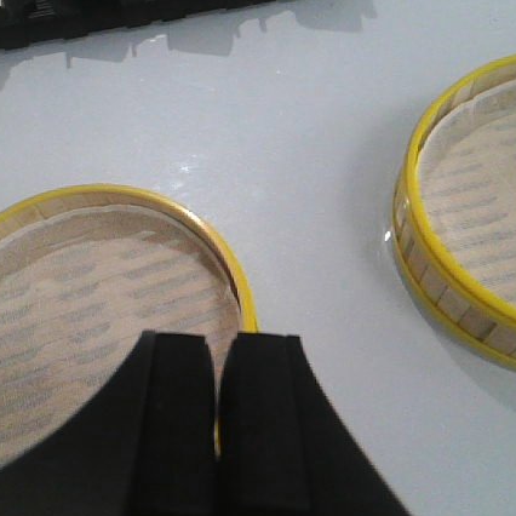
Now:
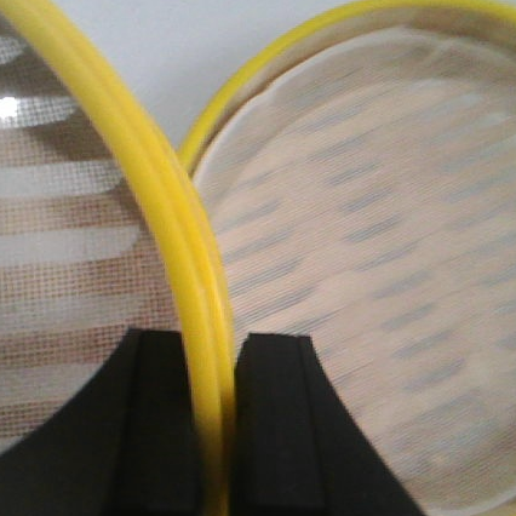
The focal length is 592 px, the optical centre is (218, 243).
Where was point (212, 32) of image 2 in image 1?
[433, 86]
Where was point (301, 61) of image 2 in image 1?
[496, 87]
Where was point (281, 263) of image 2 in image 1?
[480, 199]
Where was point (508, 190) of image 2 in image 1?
out of view
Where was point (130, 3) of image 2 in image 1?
[381, 71]
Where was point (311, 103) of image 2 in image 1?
[502, 114]
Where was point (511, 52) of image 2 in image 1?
out of view
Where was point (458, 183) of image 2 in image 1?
out of view
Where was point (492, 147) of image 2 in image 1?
out of view
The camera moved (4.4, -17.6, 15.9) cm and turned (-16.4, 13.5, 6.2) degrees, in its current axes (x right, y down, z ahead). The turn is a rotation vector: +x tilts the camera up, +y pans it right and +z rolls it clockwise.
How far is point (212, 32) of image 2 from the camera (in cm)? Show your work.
Match in image 1: (433, 86)
Lens distortion: small
Corrected for the turn = (433, 86) rotated by (16.4, -13.5, -6.2) degrees = (273, -119)
Parallax in y = -119 - 32 = -151 px
Pixels from centre = -119 - 243 = -362 px
Depth = (focal length × move down - pixels from centre × move ahead) / parallax = (592 × (-17.6) - (-362) × 15.9) / (-151) = (-10419.2 - (-5755.8)) / (-151) = -4663.4 / (-151) = 30.9 cm
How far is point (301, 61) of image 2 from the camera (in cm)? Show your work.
Match in image 1: (496, 87)
Lens distortion: small
Corrected for the turn = (496, 87) rotated by (16.4, -13.5, -6.2) degrees = (336, -118)
Parallax in y = -118 - 61 = -179 px
Pixels from centre = -118 - 243 = -361 px
Depth = (focal length × move down - pixels from centre × move ahead) / parallax = (592 × (-17.6) - (-361) × 15.9) / (-179) = (-10419.2 - (-5739.9)) / (-179) = -4679.3 / (-179) = 26.1 cm
